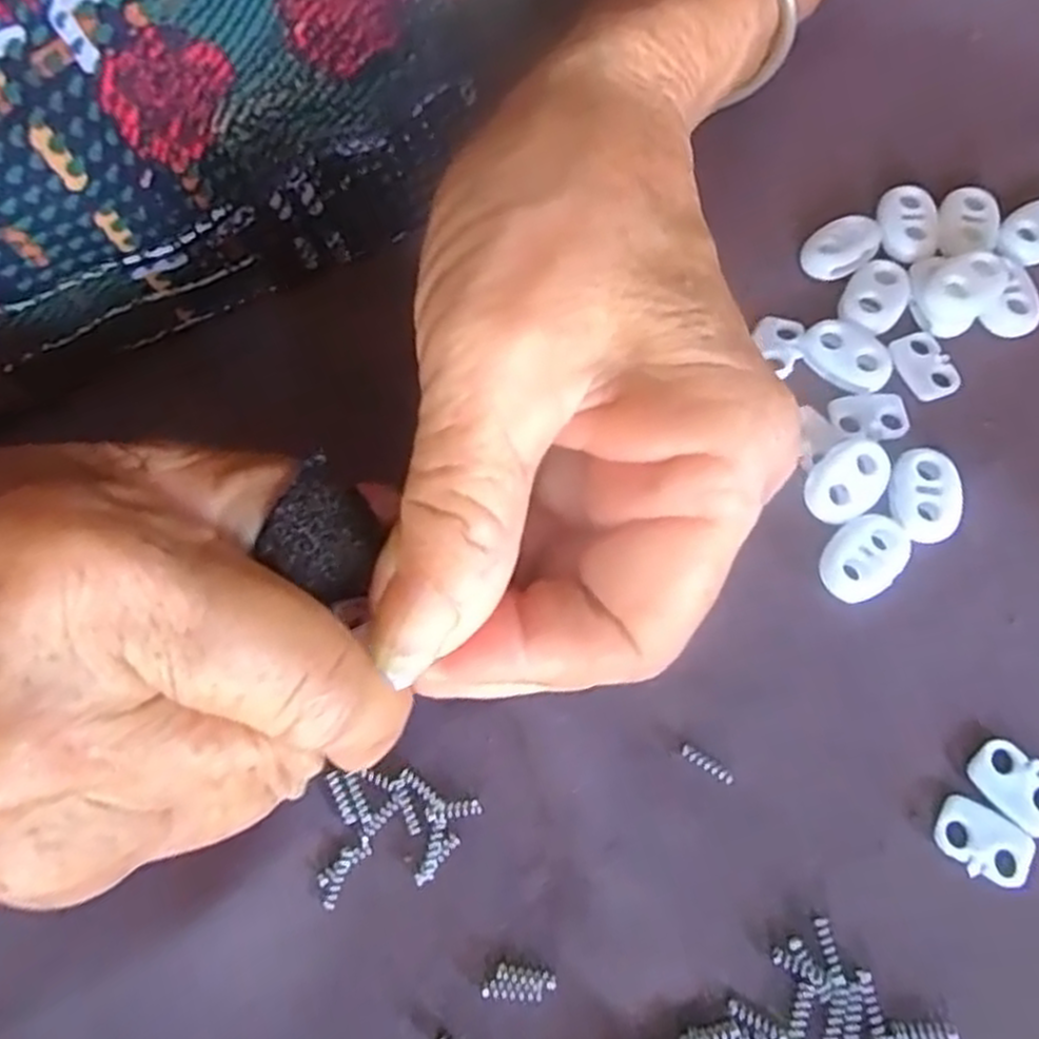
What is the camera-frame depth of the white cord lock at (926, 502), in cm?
18.7
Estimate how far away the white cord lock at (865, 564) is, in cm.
18.4
